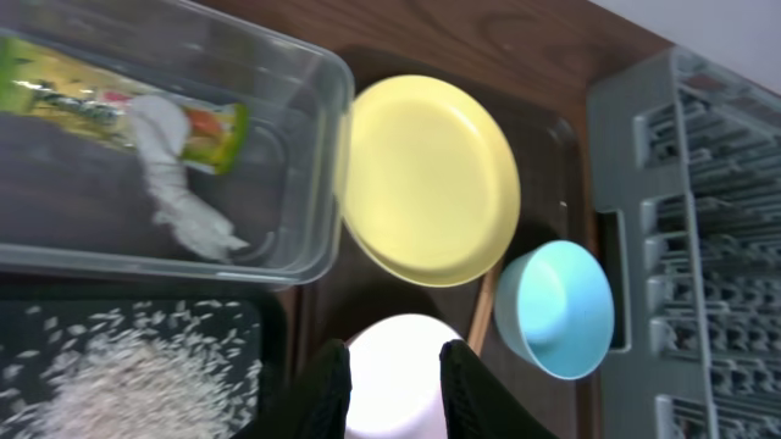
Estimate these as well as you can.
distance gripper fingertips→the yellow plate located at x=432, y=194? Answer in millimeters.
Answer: 273 mm
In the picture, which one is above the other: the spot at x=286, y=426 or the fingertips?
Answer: the fingertips
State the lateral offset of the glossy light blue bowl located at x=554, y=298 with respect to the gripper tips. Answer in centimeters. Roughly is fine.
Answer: right: 16 cm
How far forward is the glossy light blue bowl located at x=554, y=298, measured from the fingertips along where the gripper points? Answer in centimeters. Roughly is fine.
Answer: 25 cm
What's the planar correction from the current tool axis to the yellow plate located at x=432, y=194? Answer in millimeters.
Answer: right: 35 mm, down: 65 mm
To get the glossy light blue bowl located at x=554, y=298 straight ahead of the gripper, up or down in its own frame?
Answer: down
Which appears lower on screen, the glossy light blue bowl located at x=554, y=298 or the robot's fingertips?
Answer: the robot's fingertips
